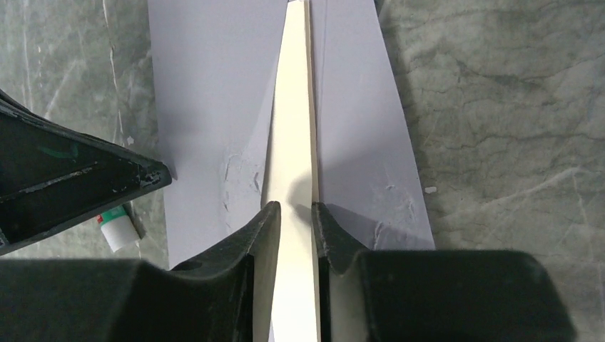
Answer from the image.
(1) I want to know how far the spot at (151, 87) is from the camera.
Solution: about 19.6 centimetres
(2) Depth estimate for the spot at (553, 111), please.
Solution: about 10.2 centimetres
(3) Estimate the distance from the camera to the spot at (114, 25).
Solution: about 20.1 centimetres
